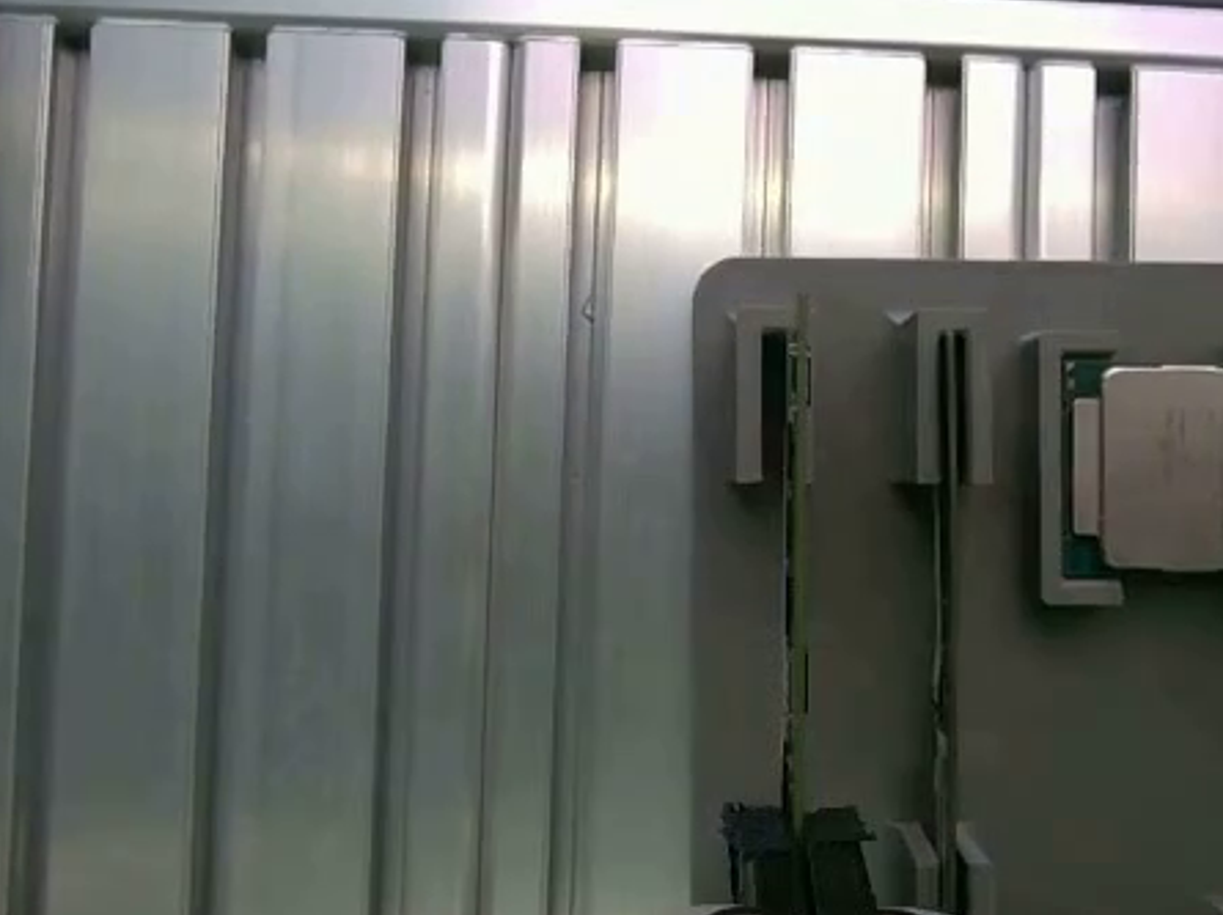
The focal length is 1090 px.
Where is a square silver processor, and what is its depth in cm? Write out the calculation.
Location: (1188, 449)
Endpoints: (1181, 366), (1181, 570)
Apparent size = 570 - 366 = 204 px
Physical size ≈ 4.3 cm
Depth = focal length * physical size / apparent size = 1090 * 4.3 / 204 = 23.0 cm
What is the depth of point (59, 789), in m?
0.24
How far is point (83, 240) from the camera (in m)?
0.24
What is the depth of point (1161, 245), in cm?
24.9
